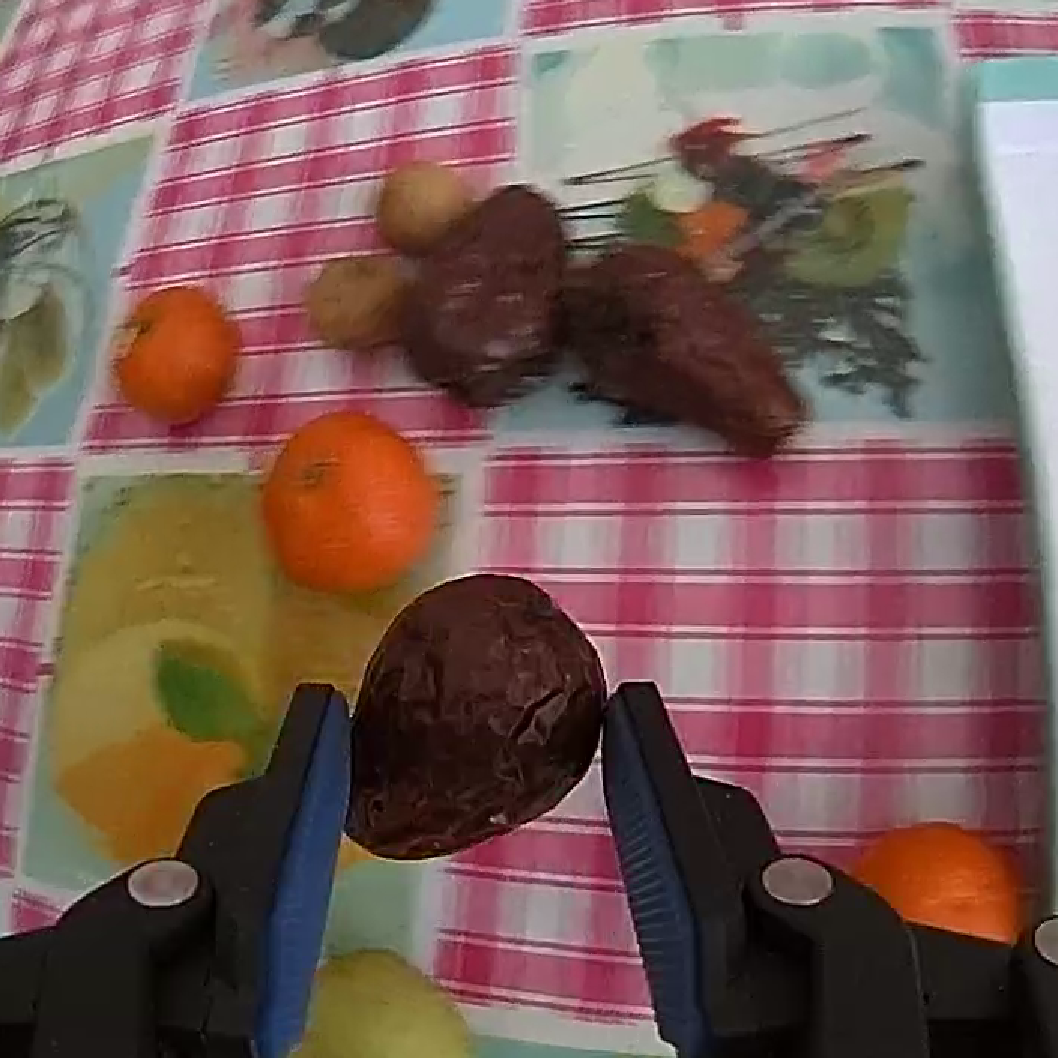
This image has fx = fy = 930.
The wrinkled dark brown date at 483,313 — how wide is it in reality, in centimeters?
3.2 cm
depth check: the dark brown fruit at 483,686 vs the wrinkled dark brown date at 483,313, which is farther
The wrinkled dark brown date
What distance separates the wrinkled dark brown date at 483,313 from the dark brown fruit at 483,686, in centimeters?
9.6 cm
